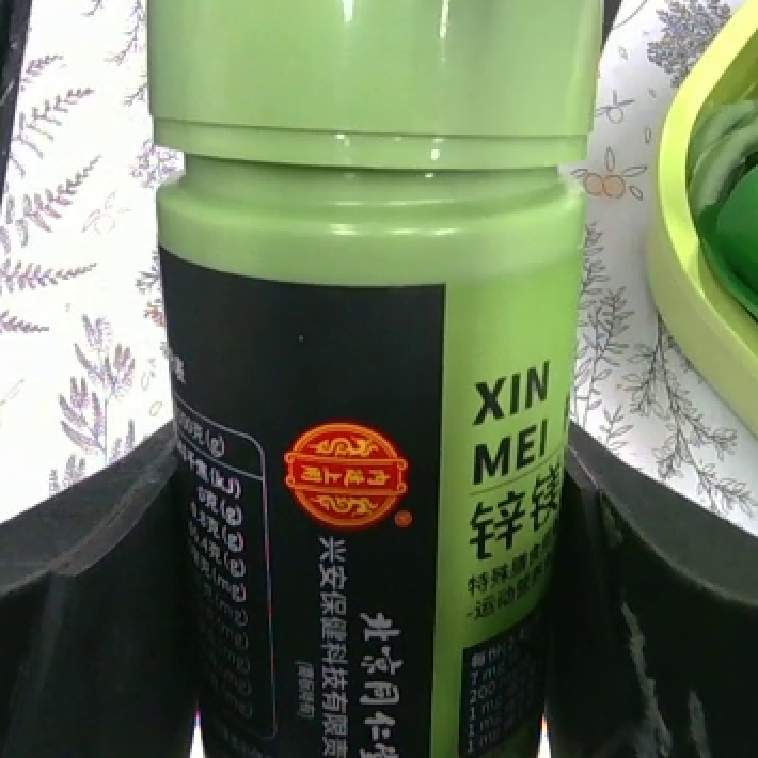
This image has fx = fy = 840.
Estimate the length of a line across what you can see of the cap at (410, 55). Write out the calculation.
Actual size ≈ 4.5 cm
Opposite edges: (147, 54), (596, 57)
Size in the image = √((596 − 147)² + (57 − 54)²) = 449 px
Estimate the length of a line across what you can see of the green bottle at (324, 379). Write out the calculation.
Actual size ≈ 4.4 cm
Opposite edges: (171, 379), (571, 379)
Size in the image = 571 − 171 = 400 px
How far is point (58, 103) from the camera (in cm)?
31.9
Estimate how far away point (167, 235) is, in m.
0.088
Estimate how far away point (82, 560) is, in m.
0.078
